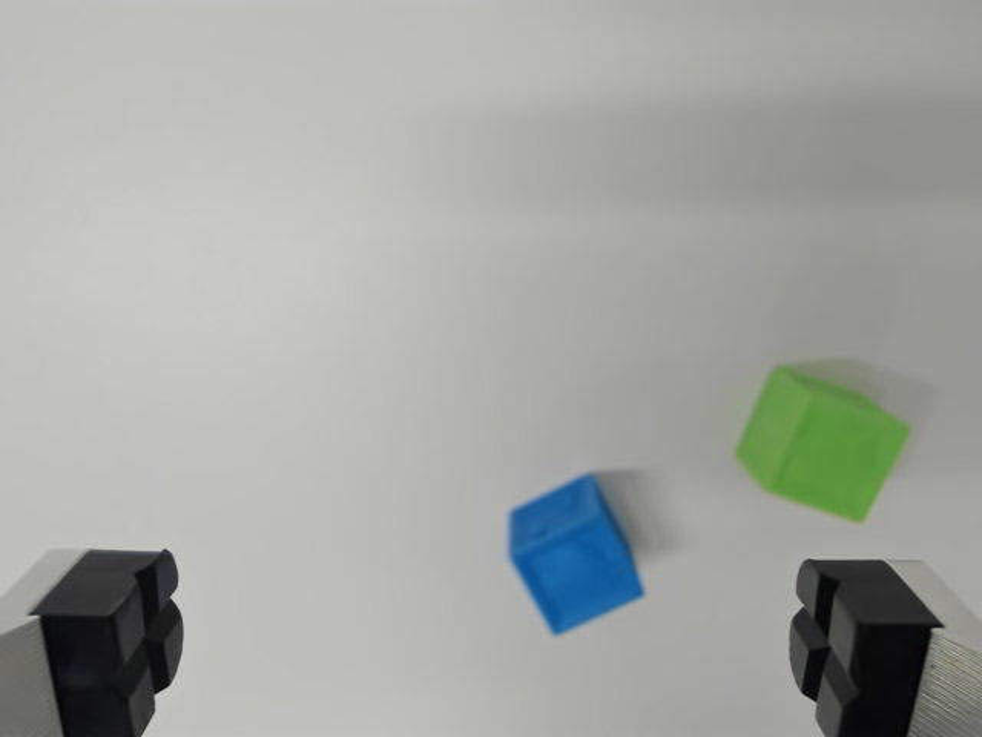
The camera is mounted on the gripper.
Quick one: the blue cube at pixel 571,551 narrower than 7.7cm?
1: No
2: Yes

2: Yes

The green cube at pixel 820,446 is fixed in place; which horizontal direction should the blue cube at pixel 571,551 be shifted to reach it?
1: right
2: left

1: right

